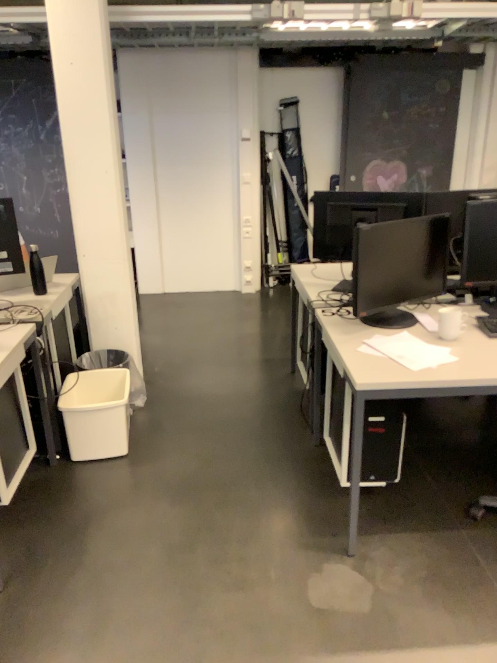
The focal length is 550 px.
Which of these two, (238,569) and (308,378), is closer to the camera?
(238,569)

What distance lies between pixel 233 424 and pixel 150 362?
1.05 m

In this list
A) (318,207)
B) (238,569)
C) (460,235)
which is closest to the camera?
(238,569)

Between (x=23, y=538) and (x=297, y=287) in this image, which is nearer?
(x=23, y=538)

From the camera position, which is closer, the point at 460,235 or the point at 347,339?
the point at 347,339

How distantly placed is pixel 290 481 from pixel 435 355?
3.08ft

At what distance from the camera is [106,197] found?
3.02 meters

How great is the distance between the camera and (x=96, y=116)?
2879 millimetres

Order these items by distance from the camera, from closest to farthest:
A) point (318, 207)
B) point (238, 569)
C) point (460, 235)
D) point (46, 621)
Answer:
point (46, 621)
point (238, 569)
point (460, 235)
point (318, 207)

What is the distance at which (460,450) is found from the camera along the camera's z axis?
2705mm

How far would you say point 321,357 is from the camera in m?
2.60

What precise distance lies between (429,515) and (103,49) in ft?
8.89

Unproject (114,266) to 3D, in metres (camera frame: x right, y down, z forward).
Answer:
(-0.78, -0.33, 3.18)

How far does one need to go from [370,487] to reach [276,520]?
440 millimetres

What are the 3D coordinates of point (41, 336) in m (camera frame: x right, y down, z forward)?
(-0.97, 0.06, 2.58)

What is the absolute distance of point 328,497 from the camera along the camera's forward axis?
2.40 m

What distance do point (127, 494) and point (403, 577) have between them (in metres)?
1.20

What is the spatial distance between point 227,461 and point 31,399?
3.15 feet

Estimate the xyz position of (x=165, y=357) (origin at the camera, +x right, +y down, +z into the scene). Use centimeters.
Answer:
(-58, 24, 390)

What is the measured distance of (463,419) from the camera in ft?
9.55

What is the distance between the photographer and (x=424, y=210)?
2.63 metres

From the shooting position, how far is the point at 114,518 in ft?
7.51

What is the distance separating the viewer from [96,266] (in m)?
3.14
